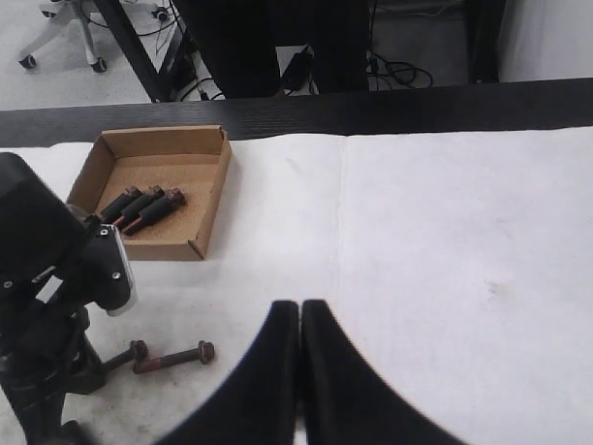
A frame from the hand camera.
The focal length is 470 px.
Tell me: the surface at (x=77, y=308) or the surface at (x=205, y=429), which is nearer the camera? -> Depth-wise, of the surface at (x=77, y=308) and the surface at (x=205, y=429), the nearer is the surface at (x=205, y=429).
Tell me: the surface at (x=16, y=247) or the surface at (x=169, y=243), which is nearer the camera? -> Depth-wise, of the surface at (x=16, y=247) and the surface at (x=169, y=243), the nearer is the surface at (x=16, y=247).
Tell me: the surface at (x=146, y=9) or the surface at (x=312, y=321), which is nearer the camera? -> Depth-wise, of the surface at (x=146, y=9) and the surface at (x=312, y=321), the nearer is the surface at (x=312, y=321).
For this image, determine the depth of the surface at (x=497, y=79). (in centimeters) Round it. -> The distance between the lens and the surface at (x=497, y=79) is 149 centimeters.
